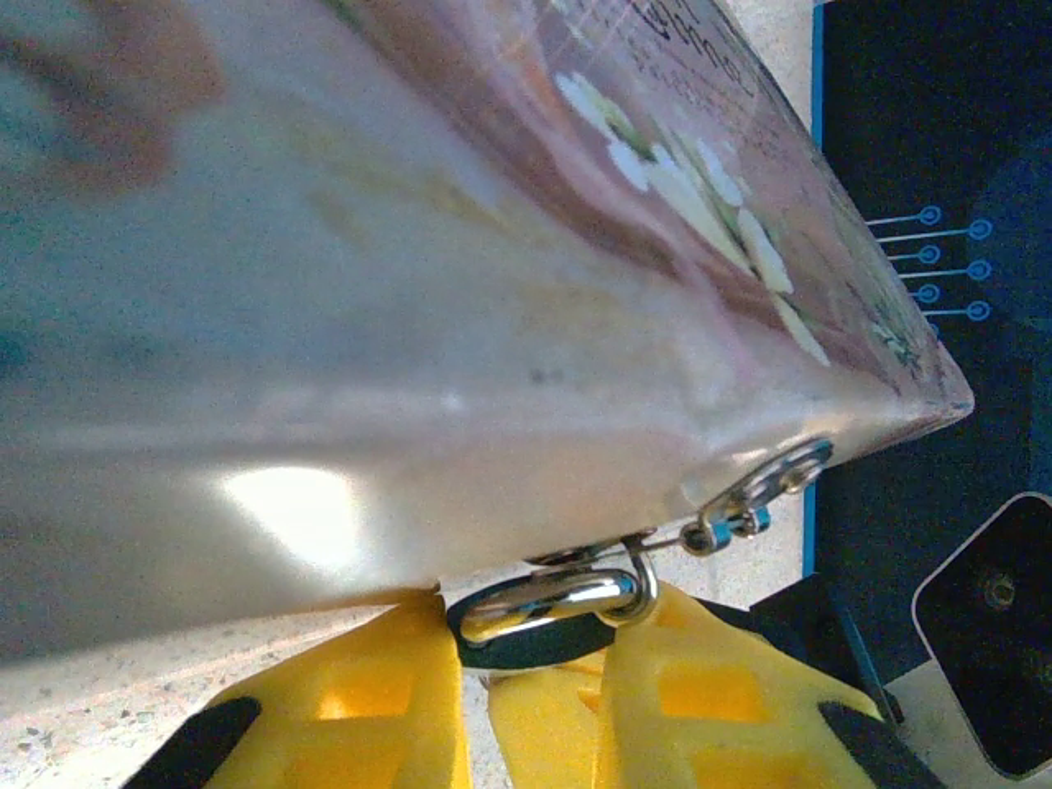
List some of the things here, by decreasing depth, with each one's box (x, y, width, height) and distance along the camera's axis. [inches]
black mat: [815, 0, 237, 681], 23.1 in
black and white device: [891, 493, 161, 294], 4.9 in

